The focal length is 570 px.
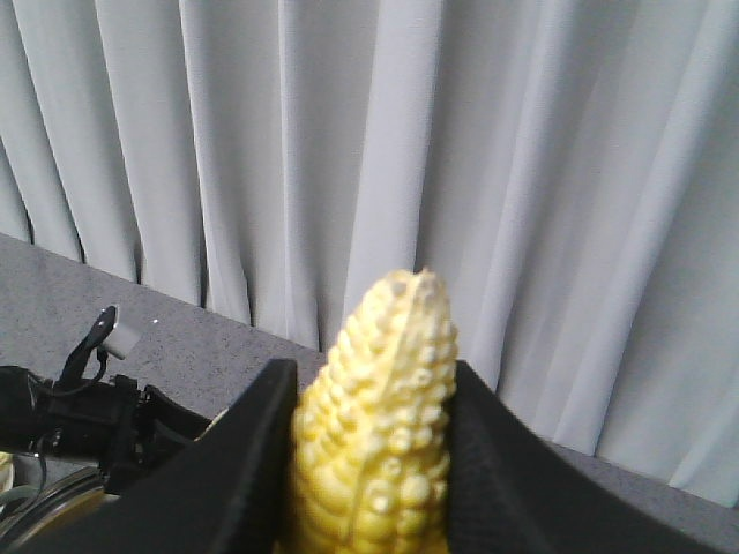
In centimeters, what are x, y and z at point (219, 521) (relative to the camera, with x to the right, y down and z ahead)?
(-1.6, 2.8, 6.2)

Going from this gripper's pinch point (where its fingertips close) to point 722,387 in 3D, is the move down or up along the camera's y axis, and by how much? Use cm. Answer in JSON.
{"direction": "down", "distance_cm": 10.0}

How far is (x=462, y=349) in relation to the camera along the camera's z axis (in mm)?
706

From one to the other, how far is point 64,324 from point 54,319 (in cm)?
2.2

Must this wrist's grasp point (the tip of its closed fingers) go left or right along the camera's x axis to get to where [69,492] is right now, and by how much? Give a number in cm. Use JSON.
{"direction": "left", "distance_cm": 25.5}

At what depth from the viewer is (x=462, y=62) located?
55.6 centimetres

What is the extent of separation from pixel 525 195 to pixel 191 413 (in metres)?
0.372

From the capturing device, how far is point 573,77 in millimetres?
518

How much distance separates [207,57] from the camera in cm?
64.2

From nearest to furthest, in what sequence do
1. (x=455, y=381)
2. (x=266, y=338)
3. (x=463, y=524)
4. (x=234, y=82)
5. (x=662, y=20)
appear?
1. (x=463, y=524)
2. (x=455, y=381)
3. (x=662, y=20)
4. (x=234, y=82)
5. (x=266, y=338)

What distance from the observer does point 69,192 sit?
87.7 centimetres

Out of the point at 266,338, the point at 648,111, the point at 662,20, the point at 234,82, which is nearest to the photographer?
the point at 662,20

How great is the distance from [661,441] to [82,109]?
83.8cm

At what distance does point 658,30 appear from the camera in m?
0.486

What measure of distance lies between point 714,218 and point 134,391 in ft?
1.724

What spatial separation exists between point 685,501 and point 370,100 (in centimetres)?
56.1

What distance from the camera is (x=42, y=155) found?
34.08 inches

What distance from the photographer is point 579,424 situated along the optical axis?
2.207 feet

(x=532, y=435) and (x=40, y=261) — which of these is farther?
(x=40, y=261)

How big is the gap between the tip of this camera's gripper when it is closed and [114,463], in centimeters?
37.2

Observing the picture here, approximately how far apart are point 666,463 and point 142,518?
72.5cm

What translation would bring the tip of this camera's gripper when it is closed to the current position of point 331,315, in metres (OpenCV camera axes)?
(-0.055, 0.048, 0.668)

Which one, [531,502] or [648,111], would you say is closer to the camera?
[531,502]

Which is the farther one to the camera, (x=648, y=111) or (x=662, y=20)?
(x=648, y=111)

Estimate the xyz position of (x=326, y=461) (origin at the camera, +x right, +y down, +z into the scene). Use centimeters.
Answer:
(-0.6, 2.9, 8.2)

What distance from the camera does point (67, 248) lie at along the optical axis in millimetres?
970

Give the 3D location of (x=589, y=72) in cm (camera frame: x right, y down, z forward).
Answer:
(19.9, -17.2, 52.6)
